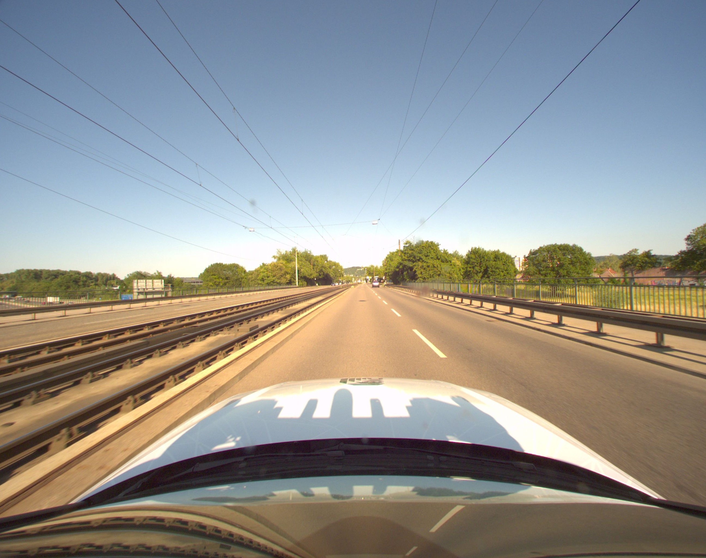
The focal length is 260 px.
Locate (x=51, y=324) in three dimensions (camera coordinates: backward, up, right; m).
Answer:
(-11.67, -2.06, -13.53)

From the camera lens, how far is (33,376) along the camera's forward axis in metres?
4.12

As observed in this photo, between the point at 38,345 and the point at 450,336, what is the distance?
34.2ft

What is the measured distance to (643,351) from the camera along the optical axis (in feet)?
17.1

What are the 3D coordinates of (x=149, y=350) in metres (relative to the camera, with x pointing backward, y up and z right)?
(-5.61, -1.53, -4.43)

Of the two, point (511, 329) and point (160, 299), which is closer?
point (511, 329)

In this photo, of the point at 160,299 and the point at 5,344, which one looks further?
the point at 160,299

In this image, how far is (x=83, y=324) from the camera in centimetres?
1117

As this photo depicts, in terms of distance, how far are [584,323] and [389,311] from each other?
728 cm

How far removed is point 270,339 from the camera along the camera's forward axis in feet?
21.0

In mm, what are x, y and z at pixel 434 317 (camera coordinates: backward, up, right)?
(-10589, -1597, 3068)

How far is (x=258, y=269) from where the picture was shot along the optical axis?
7925 cm

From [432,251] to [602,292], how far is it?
51078 millimetres

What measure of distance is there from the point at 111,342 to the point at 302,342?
4545 millimetres

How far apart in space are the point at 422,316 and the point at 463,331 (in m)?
3.18

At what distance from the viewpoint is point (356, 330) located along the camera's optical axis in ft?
26.9

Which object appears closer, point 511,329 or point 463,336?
point 463,336

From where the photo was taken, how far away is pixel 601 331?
6952mm

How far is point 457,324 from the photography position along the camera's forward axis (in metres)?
9.10

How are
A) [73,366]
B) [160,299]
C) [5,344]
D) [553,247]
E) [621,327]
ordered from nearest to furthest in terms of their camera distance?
[73,366] → [621,327] → [5,344] → [160,299] → [553,247]

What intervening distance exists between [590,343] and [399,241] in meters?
64.7

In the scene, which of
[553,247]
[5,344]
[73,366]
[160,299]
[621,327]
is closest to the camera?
[73,366]

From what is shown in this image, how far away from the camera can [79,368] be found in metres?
4.83
